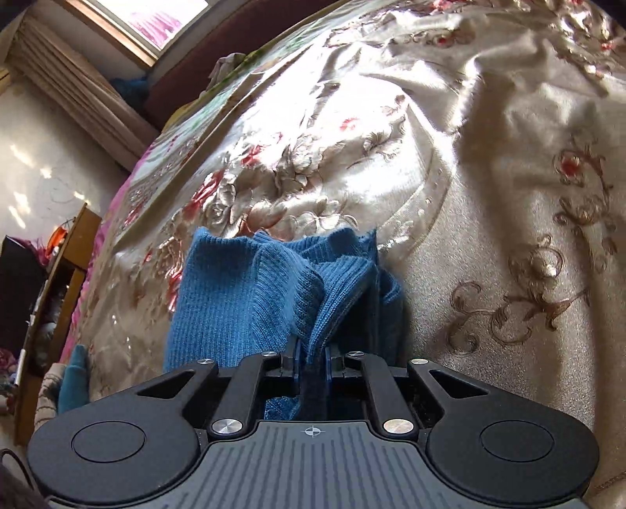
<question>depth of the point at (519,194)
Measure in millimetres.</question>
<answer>approximately 148 millimetres</answer>
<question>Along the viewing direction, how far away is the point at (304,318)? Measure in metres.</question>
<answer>approximately 0.132 metres</answer>
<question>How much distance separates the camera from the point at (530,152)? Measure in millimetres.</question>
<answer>approximately 159 millimetres</answer>
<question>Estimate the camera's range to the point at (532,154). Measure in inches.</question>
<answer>approximately 6.2 inches</answer>
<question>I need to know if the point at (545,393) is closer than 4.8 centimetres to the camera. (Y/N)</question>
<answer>N</answer>
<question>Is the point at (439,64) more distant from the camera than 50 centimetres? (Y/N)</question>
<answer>N</answer>
